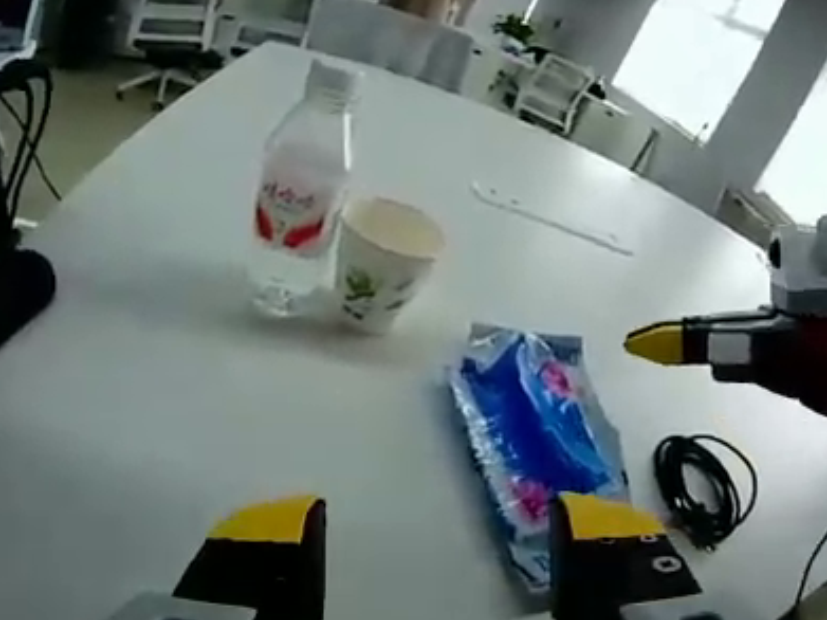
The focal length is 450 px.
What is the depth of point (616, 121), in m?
3.312
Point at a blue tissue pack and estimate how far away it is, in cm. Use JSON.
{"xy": [536, 426], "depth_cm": 27.2}
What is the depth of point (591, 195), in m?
0.829
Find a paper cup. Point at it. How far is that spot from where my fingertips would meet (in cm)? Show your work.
Where the fingertips would meet: at (430, 478), depth ≈ 12.4 cm
Paper cup: at (383, 265), depth ≈ 28.0 cm
Ahead = object depth - fingertip depth = 28.0 - 12.4 = 15.6 cm
Right of the fingertips ≈ -3.2 cm
Down from the fingertips ≈ -7.6 cm
Straight-line distance = sqrt(ahead^2 + right^2 + down^2) = sqrt(15.6^2 + (-3.2)^2 + (-7.6)^2) = 17.6 cm
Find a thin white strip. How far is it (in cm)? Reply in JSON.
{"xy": [553, 216], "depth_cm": 65.1}
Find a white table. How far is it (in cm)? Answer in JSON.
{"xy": [130, 415], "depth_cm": 20.3}
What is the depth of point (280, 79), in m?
0.689
